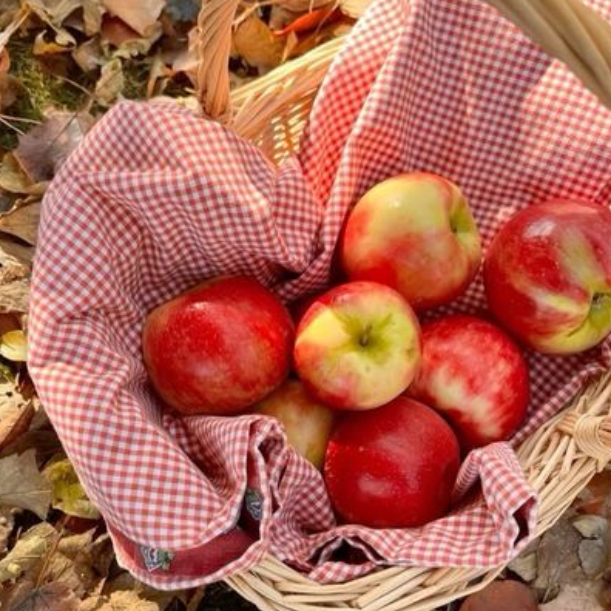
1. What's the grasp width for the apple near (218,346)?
8.3 cm
